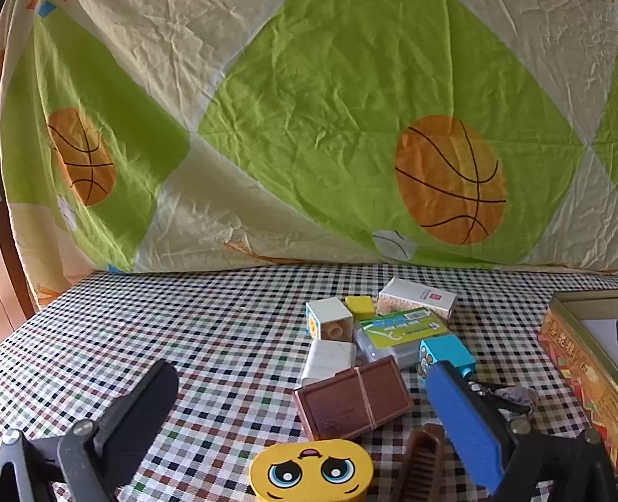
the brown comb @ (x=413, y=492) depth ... 118 mm.
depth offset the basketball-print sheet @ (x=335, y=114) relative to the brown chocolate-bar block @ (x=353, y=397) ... 141 mm.
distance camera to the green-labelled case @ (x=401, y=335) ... 233 mm.
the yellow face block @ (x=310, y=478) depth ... 115 mm.
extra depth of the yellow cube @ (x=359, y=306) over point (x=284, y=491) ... 166 mm.
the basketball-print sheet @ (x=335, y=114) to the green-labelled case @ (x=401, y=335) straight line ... 240 mm.
